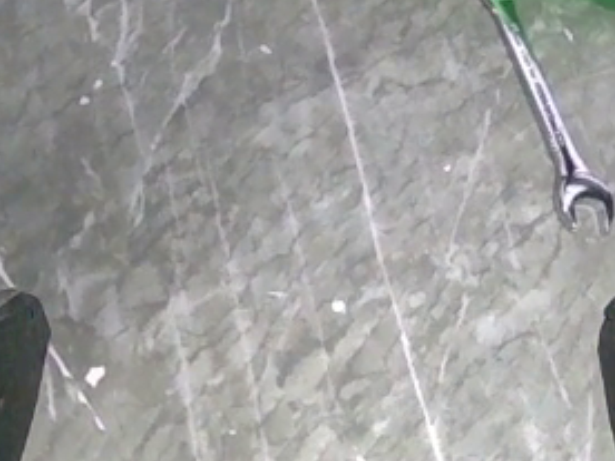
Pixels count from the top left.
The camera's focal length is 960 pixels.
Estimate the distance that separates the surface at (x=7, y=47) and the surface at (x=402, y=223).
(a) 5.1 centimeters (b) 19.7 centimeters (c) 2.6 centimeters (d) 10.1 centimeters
b
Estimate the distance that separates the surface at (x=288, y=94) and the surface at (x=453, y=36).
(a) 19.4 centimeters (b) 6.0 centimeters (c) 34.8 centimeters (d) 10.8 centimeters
d
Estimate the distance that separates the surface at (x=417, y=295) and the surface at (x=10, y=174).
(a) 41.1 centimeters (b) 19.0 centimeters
b
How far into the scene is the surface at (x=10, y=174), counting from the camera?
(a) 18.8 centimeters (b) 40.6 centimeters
b
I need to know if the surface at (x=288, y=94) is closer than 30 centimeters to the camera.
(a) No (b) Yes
a
